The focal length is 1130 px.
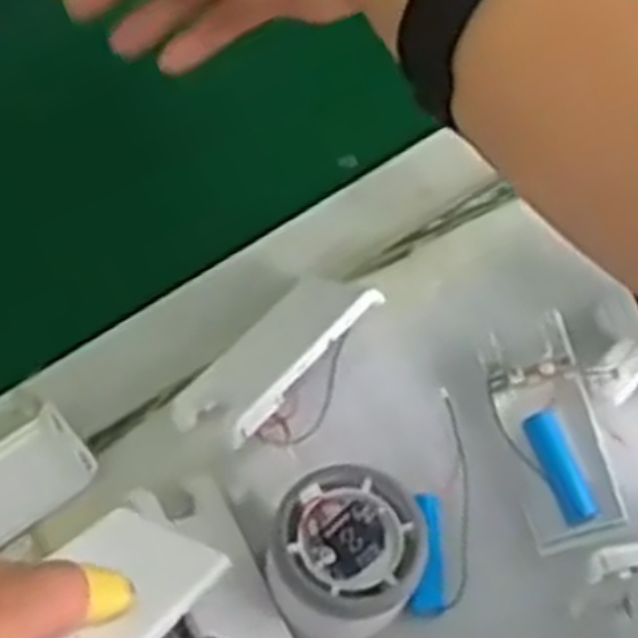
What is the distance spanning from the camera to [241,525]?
1.493 ft

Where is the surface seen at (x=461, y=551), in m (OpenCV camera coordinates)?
(0.059, 0.096, 0.469)

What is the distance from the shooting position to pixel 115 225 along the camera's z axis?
0.686m

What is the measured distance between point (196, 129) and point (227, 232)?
2.51 inches

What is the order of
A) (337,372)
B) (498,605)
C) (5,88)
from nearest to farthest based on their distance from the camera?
1. (498,605)
2. (337,372)
3. (5,88)

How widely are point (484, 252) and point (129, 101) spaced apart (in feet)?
0.807

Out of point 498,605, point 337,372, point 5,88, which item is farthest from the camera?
point 5,88

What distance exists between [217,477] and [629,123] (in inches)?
8.42

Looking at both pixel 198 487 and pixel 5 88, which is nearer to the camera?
pixel 198 487

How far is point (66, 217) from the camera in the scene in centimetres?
67.8

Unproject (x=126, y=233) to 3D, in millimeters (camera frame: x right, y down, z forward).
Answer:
(-116, -51, 688)

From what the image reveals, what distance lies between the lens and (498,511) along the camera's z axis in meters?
0.474

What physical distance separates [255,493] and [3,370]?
283mm

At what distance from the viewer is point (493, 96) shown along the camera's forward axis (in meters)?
0.388

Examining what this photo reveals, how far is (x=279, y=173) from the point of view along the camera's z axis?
0.689 metres

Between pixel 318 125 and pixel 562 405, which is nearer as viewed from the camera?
pixel 562 405

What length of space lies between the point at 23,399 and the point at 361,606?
0.588 feet

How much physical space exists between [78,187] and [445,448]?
0.305m

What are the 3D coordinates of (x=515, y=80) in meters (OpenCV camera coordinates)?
(0.064, -0.077, 0.378)

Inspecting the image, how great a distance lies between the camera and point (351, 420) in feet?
1.626

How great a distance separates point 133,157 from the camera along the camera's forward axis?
68.1 cm

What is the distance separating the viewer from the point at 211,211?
2.282ft
